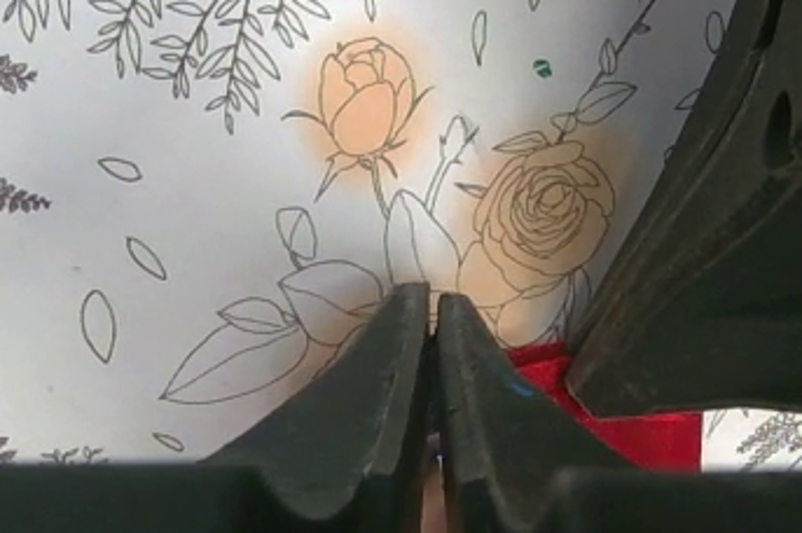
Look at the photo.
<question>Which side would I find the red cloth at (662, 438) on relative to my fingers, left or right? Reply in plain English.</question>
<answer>That's right.</answer>
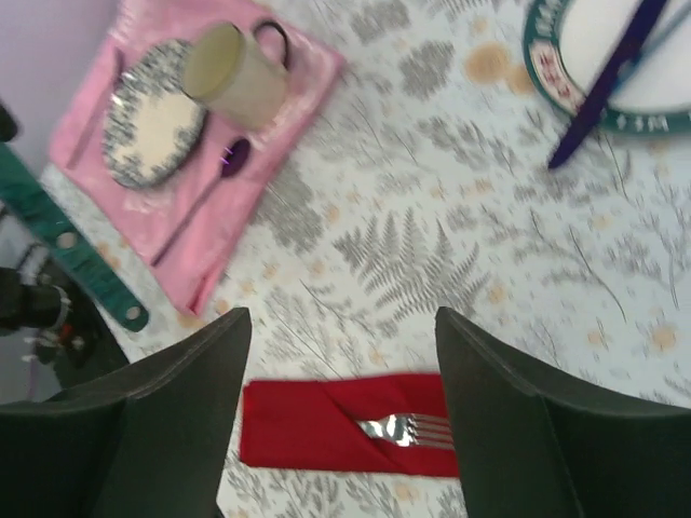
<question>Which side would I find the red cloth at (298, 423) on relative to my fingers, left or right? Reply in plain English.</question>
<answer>That's left.</answer>
